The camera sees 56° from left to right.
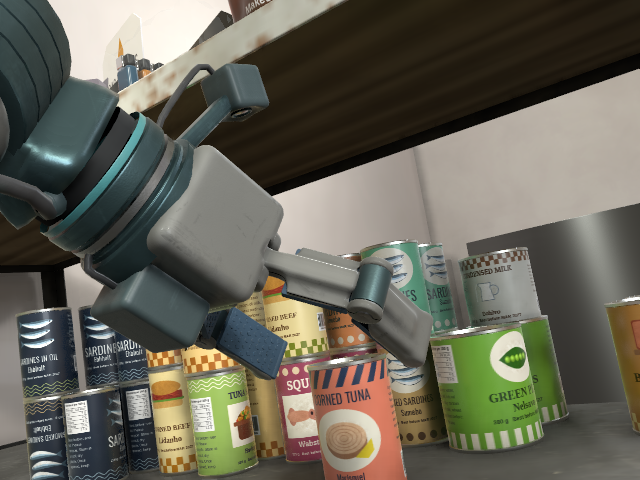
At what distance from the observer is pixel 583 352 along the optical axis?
1.587m

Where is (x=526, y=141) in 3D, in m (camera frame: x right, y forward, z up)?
(0.781, 2.280, 0.373)

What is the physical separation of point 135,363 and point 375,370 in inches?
12.27

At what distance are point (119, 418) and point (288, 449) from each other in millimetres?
177

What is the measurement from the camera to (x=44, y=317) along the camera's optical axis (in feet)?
1.977

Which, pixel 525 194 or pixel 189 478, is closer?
pixel 189 478

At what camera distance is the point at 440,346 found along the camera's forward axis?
47.1cm

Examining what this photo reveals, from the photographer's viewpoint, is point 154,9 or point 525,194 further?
point 525,194

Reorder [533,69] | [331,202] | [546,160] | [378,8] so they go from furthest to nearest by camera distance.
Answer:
[546,160], [331,202], [533,69], [378,8]

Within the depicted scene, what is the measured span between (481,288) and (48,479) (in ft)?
1.467

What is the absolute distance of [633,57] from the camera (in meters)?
0.552

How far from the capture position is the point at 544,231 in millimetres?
1654

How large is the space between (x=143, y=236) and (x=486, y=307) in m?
0.377

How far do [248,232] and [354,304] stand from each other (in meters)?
0.053

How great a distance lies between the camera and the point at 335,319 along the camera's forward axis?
0.561 metres

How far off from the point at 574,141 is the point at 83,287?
1756 mm

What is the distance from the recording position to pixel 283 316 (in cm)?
52.5

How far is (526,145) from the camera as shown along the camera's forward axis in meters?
2.280

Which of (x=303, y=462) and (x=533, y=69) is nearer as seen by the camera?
(x=303, y=462)

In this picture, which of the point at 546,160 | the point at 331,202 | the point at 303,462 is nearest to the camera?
the point at 303,462

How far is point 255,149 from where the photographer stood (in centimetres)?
64.5

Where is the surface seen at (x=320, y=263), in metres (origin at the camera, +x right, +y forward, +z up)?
(0.000, 0.260, -0.010)

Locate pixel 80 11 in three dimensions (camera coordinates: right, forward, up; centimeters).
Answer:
(-53.7, 135.0, 51.2)
